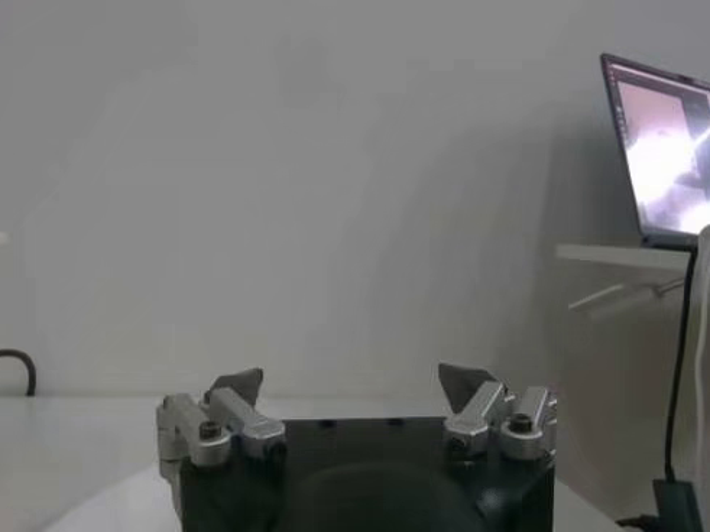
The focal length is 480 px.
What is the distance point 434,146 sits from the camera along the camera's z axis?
2.019 ft

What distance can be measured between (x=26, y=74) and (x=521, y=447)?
571mm

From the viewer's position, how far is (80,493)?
0.34 m

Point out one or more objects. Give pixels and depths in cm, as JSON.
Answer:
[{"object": "laptop", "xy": [706, 152], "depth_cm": 62.4}]

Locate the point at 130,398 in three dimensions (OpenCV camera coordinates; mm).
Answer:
(-254, 150, 527)

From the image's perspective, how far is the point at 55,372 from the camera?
0.51m

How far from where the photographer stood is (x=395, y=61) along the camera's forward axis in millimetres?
589

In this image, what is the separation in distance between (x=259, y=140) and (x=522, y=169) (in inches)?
13.95

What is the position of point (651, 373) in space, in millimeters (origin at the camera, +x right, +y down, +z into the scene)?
(459, 167, 743)

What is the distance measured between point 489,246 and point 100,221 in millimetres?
481

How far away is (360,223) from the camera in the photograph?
1.959ft

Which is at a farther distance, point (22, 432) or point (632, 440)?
point (632, 440)

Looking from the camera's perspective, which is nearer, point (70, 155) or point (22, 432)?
point (22, 432)

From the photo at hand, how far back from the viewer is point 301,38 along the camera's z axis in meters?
0.55

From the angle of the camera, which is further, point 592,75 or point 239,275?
point 592,75

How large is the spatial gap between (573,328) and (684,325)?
0.986 feet

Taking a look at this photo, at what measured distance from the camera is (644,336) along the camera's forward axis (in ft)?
2.41

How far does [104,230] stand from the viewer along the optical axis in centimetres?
51.5
